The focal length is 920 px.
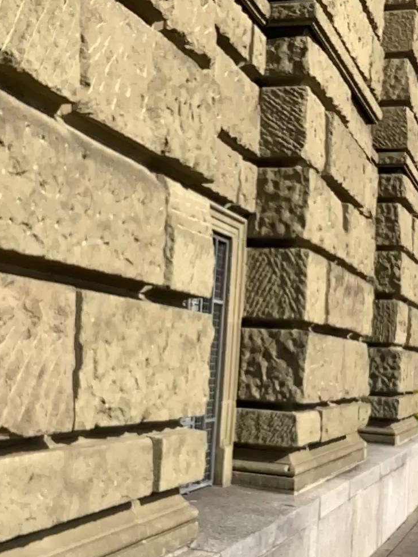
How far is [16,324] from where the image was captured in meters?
2.52

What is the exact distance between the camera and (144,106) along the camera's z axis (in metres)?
3.38

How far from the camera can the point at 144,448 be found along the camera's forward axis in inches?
135

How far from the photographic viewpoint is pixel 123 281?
3.20 metres

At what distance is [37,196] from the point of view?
2.64 m

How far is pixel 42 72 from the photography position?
2.71 m

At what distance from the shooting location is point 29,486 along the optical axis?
2601 mm

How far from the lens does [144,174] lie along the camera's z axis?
11.2 feet
